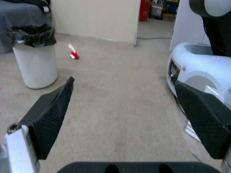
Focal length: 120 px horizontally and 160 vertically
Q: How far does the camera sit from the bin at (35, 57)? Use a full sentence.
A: In camera coordinates, the bin at (35, 57) has a depth of 25.7 inches.
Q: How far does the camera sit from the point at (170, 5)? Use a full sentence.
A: In camera coordinates, the point at (170, 5) has a depth of 236.9 inches.
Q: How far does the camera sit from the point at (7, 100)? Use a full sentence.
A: In camera coordinates, the point at (7, 100) has a depth of 24.9 inches.
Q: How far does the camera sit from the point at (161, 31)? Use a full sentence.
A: In camera coordinates, the point at (161, 31) has a depth of 97.0 inches.
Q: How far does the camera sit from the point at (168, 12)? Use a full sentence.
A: In camera coordinates, the point at (168, 12) has a depth of 237.4 inches.
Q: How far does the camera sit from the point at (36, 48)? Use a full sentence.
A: In camera coordinates, the point at (36, 48) has a depth of 25.2 inches.
